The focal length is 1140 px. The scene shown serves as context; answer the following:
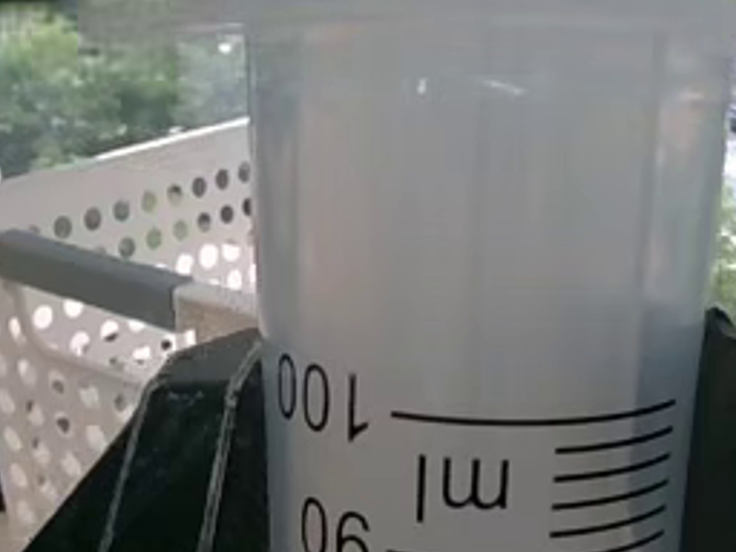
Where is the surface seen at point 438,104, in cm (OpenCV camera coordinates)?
(0.5, -1.1, 7.6)

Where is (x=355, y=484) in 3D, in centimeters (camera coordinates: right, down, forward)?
(-0.1, 1.5, 8.1)

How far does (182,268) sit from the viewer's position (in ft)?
1.248

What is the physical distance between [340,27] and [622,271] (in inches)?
1.01

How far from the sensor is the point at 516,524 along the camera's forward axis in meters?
0.079

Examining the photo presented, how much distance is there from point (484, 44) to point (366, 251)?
16 mm

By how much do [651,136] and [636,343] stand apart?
14 millimetres

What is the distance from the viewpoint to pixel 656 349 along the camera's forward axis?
0.260 feet

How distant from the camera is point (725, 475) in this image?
3.12 inches

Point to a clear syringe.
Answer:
(484, 452)

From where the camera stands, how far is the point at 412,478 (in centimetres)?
7.9

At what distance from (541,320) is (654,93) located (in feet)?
0.055

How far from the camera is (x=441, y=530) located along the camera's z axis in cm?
7.9

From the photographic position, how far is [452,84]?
0.249ft

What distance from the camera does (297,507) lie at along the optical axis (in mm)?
84
